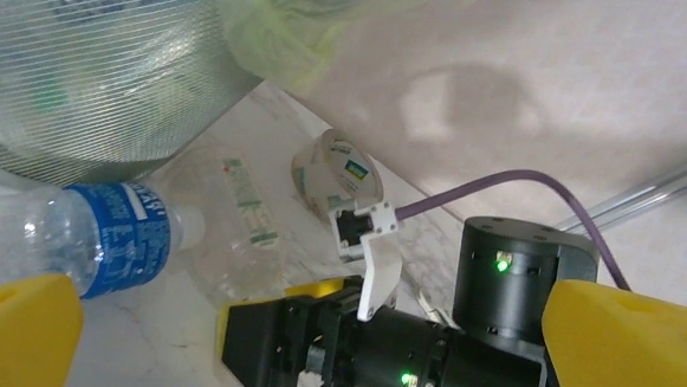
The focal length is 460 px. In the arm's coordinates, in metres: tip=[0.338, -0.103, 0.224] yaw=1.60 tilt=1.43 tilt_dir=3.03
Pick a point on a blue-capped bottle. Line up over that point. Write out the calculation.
Blue-capped bottle: pixel (110, 236)
Going straight down, the gripper lands: below the image
Offset right in the image ≈ -0.002 m
Offset up in the image ≈ 0.102 m
Image right, in the arm's axes = (cos(yaw), sin(yaw)) = (cos(1.60), sin(1.60)) = (-0.029, 1.000)
Image up, in the arm's axes = (-sin(yaw), cos(yaw)) = (-1.000, -0.029)
Move = offset right * image right + offset up * image up = -0.002 * (-0.029, 1.000) + 0.102 * (-1.000, -0.029) = (-0.102, -0.005) m
New position = tip + move = (0.338, -0.103) + (-0.102, -0.005) = (0.236, -0.108) m
Distance to move = sqrt((-0.102)^2 + (-0.005)^2) = 0.102 m
Lined up before moving (within 0.02 m)? 0.102 >= 0.02, so no
